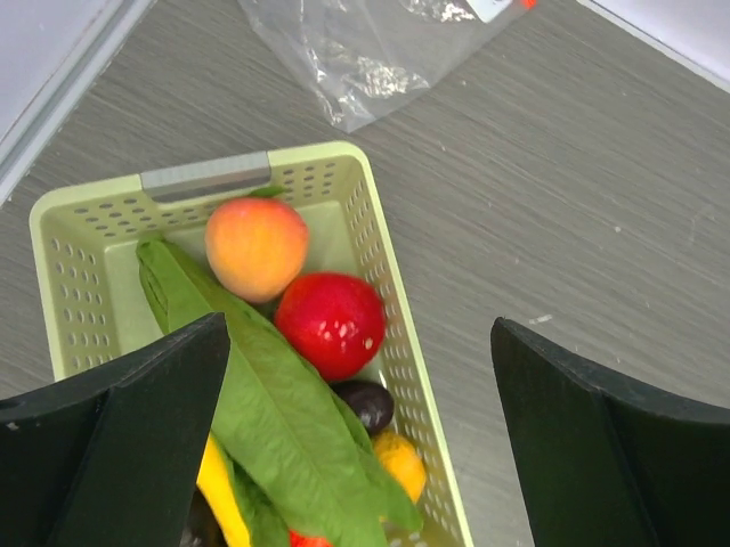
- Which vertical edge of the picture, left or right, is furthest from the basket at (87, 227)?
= right
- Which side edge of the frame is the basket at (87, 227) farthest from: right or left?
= right
